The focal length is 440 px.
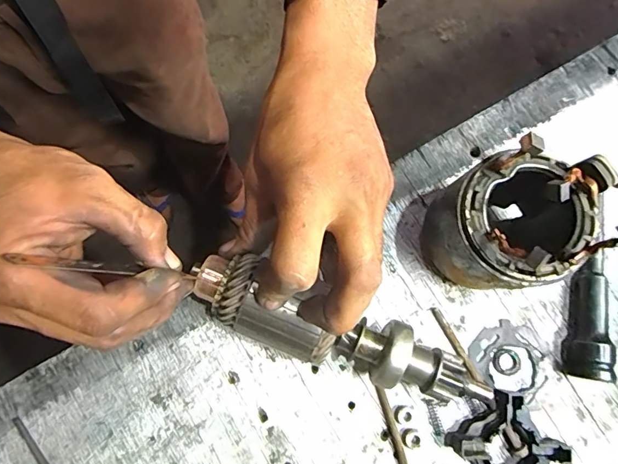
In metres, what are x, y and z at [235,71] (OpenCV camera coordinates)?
(-0.219, -0.476, 1.284)

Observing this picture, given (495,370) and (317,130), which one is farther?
(495,370)

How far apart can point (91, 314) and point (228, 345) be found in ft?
0.38

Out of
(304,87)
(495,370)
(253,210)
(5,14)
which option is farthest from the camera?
(5,14)

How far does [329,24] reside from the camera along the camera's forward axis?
24.2 centimetres

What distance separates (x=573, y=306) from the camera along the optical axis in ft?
1.00

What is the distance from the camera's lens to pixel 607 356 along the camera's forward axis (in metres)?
0.28

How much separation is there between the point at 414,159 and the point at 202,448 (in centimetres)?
24.4

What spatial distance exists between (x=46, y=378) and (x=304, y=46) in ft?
0.87

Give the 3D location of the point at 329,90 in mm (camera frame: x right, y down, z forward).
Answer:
(11, -77, 239)

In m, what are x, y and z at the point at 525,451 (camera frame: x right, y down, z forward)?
(0.136, 0.138, 0.280)

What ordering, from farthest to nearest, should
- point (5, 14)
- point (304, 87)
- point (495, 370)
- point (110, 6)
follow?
point (110, 6) > point (5, 14) > point (495, 370) > point (304, 87)

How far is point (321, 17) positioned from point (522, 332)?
0.24 m

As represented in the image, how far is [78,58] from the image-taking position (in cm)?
49.0

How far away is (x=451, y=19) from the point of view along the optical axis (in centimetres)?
133.6

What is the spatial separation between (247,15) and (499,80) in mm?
794

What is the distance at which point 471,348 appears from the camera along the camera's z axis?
0.974 ft

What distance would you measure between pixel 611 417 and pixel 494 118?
0.714ft

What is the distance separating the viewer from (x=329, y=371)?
28.8 centimetres

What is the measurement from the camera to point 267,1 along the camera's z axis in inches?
52.31

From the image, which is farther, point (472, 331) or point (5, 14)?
point (5, 14)

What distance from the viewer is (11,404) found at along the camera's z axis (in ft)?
0.91

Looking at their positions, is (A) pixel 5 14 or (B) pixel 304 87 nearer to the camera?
(B) pixel 304 87
